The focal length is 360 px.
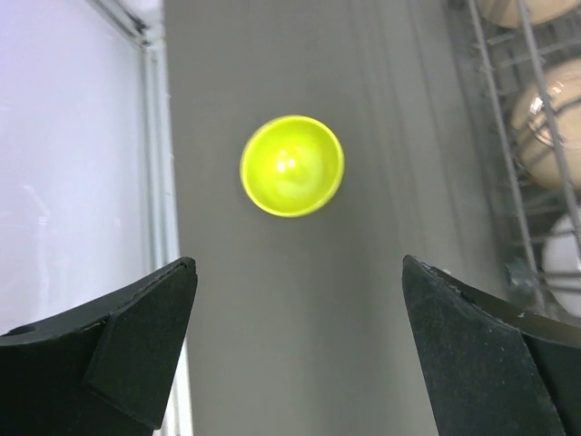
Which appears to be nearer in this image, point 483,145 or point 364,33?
point 483,145

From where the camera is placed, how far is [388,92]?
1.393 feet

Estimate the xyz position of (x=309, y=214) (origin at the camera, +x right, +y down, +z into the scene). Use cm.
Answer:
(1.6, -0.4, 42.4)

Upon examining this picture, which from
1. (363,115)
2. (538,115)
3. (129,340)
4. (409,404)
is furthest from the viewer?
(363,115)

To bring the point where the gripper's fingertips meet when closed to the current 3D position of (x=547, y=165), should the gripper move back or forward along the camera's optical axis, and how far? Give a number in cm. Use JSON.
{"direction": "forward", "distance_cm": 13.6}

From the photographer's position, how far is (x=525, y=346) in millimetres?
67

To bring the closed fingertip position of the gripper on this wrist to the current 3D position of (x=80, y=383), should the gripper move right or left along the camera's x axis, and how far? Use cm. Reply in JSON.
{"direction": "left", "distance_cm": 4.5}

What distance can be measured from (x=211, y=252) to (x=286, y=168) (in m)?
0.144

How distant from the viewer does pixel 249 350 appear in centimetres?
41.6

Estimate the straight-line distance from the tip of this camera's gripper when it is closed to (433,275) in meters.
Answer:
0.056

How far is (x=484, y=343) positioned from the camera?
0.268 ft

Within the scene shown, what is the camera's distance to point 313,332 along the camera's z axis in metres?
0.400

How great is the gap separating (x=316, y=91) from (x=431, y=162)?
0.551 feet

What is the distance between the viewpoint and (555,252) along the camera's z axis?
0.285m

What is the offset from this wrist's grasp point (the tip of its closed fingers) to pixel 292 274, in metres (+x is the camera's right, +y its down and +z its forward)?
(-0.004, 0.047, 0.268)

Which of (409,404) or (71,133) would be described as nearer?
(409,404)

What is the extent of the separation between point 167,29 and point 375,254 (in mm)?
451

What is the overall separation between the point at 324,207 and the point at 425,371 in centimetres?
30.7

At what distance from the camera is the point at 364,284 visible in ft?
1.297

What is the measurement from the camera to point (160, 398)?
0.365ft

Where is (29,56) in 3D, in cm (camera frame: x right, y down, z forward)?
(-30.0, -18.3, 39.6)

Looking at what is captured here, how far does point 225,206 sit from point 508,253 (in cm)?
32.7

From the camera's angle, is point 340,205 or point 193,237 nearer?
point 340,205

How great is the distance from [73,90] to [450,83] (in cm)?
46.6

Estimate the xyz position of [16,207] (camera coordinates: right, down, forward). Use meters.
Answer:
(-0.281, -0.011, 0.354)

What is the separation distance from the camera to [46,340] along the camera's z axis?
64mm

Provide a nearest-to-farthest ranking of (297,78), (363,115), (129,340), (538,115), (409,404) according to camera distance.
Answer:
(129,340)
(538,115)
(409,404)
(363,115)
(297,78)
